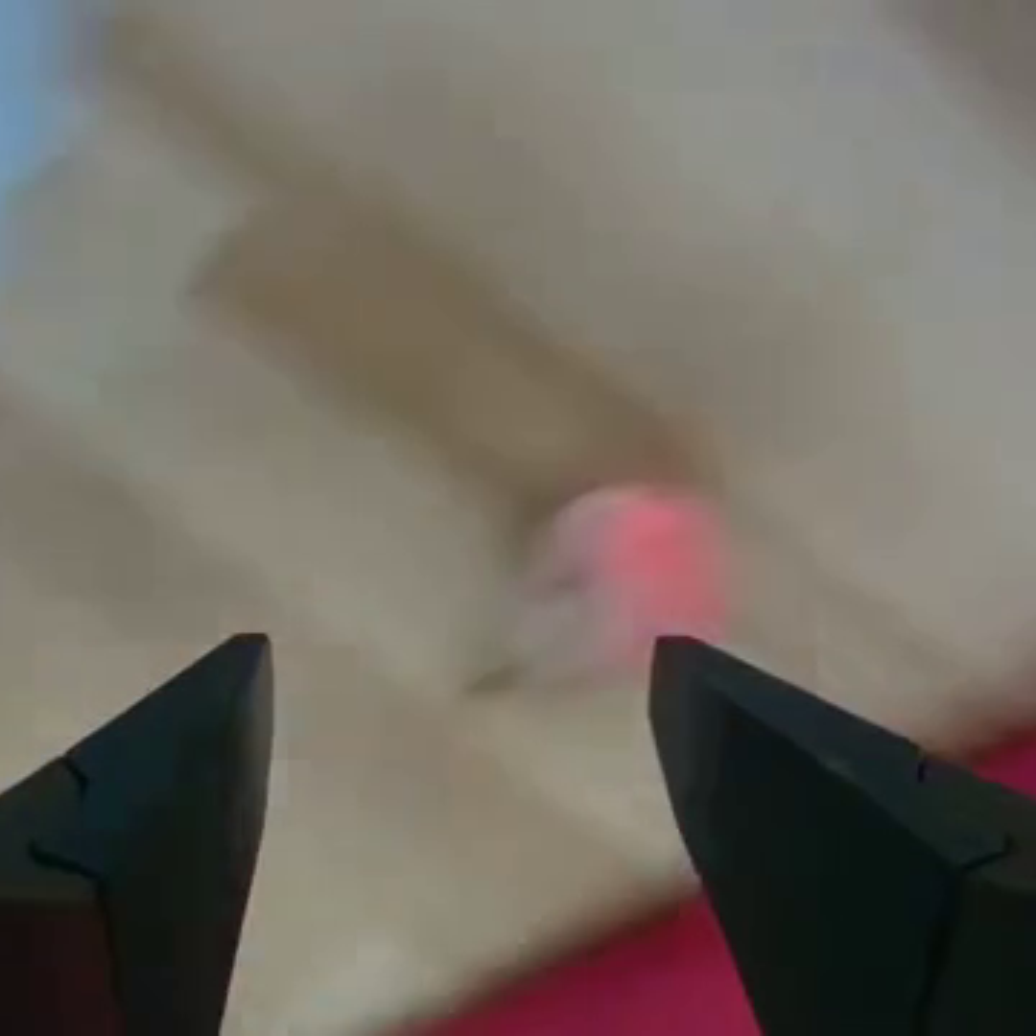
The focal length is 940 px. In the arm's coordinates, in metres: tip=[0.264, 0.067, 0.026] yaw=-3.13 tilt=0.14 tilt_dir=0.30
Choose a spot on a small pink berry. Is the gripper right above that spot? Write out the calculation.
Small pink berry: pixel (637, 562)
Going straight down, the gripper lands at: (504, 543)
Error right in the image ≈ 0.021 m
Error up in the image ≈ -0.003 m
Image right, in the arm's axes = (cos(yaw), sin(yaw)) = (cos(-3.13), sin(-3.13)) = (-1.000, -0.012)
Image up, in the arm's axes = (-sin(yaw), cos(yaw)) = (0.012, -1.000)
Move = error right × image right + error up × image up = 0.021 × (-1.000, -0.012) + (-0.003) × (0.012, -1.000) = (-0.021, 0.003) m
Goal = tip + move = (0.264, 0.067) + (-0.021, 0.003) = (0.243, 0.070) m
Length of the move = √((-0.021)² + 0.003²) = 0.021 m
Lined up (within 0.02 m)? 0.021 ≥ 0.02, so no
